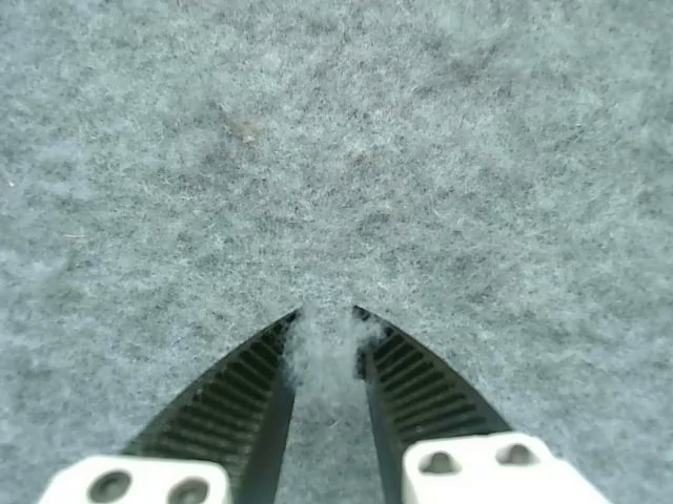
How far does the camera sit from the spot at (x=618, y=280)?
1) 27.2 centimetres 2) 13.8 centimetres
2

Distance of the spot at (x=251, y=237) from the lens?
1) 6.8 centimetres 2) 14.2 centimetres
2

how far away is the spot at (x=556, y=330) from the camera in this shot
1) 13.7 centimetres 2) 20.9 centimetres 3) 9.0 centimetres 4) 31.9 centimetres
1

